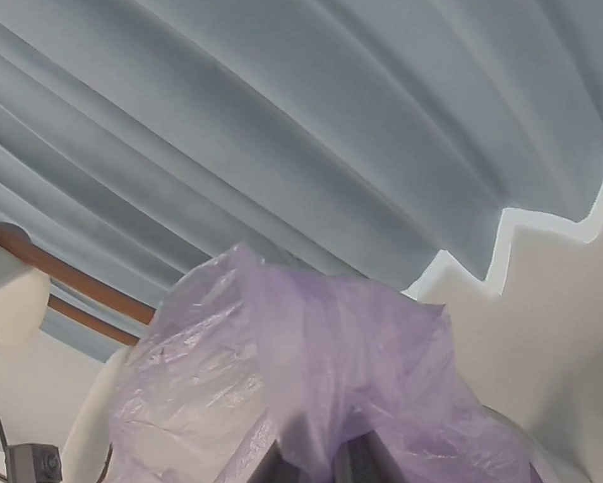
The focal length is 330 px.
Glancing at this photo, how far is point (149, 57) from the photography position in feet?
1.367

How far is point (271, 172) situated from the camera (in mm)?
503

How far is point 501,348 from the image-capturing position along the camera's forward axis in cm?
42.6

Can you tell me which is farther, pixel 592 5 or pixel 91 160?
pixel 91 160

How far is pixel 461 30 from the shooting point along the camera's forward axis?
10.45 inches

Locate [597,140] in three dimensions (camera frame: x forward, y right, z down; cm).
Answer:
(35.6, 42.8, -15.0)

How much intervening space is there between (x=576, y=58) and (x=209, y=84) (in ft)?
1.667

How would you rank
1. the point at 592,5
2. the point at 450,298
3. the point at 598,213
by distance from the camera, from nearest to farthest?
the point at 592,5 < the point at 598,213 < the point at 450,298

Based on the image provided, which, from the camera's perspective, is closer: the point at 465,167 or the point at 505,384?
the point at 505,384

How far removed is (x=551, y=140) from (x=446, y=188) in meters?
0.165

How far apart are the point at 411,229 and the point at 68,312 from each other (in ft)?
2.454

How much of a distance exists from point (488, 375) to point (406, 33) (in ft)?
1.559

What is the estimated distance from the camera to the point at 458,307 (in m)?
0.538

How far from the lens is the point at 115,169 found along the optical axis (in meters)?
0.595

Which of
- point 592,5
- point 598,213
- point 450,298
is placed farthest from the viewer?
point 450,298

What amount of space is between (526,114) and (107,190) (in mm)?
770

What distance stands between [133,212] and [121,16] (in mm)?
418

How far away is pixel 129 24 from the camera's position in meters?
0.397

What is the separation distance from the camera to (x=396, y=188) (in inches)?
16.12

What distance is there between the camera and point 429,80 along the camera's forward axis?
0.374 m

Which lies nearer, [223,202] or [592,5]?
[592,5]

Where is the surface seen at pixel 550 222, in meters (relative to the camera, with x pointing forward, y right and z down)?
(0.451, 0.408, -0.033)

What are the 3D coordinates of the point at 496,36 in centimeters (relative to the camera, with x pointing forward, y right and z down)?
(27.1, 19.8, -21.5)
